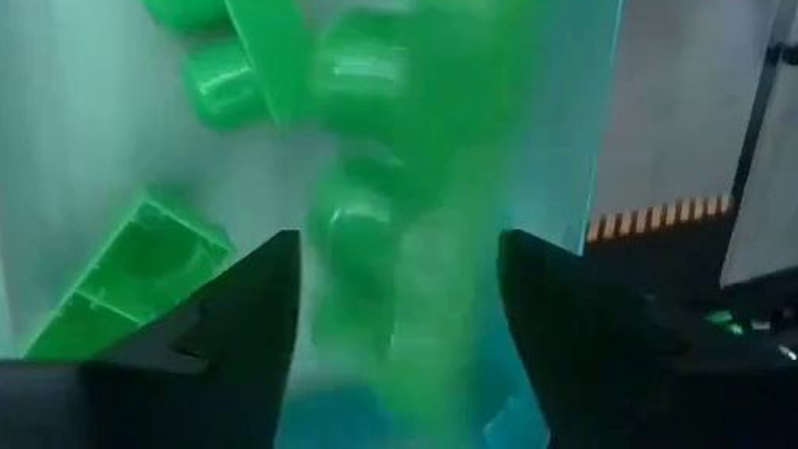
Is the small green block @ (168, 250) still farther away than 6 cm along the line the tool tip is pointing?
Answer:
No.
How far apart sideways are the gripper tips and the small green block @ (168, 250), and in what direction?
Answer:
It comes to 6.3 cm left.
